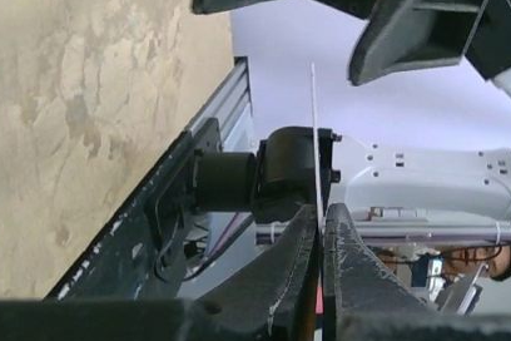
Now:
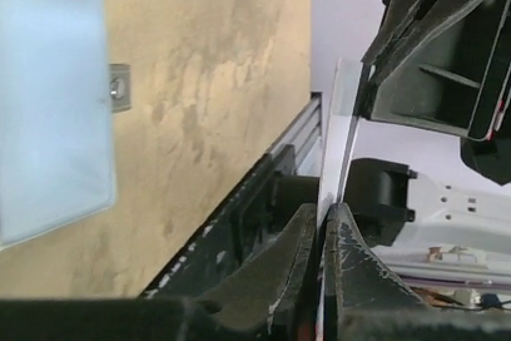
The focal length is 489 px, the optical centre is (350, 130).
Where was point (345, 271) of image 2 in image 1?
on the gripper
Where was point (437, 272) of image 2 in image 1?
[379, 229]
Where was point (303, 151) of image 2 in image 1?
[230, 122]
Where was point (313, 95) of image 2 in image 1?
[238, 61]
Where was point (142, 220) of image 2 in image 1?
[23, 233]
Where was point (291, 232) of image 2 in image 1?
on the gripper
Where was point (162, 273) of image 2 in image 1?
[60, 284]
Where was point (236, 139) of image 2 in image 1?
[143, 123]
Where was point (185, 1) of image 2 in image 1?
out of view
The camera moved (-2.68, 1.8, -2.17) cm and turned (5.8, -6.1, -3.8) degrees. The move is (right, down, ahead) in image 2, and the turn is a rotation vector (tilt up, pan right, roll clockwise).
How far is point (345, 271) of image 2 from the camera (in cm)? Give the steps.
Same point in image 1: it moves with the camera, so can't triangulate
Depth ≈ 9.0 cm
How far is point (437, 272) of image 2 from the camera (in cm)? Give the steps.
Same point in image 1: (379, 229)
Lens distortion: small
Corrected for the turn = (379, 229) rotated by (-5.8, 6.1, 3.8) degrees = (425, 287)
Disparity in y = 287 - 272 = 15 px
Pixels from centre = 287 - 130 = 157 px
Depth = (focal length * move down - pixels from centre * move ahead) / disparity = (489 * 1.8 - 157 * (-2.17)) / 15 = (880.2 - (-340.69)) / 15 = 1220.89 / 15 = 81.4 cm
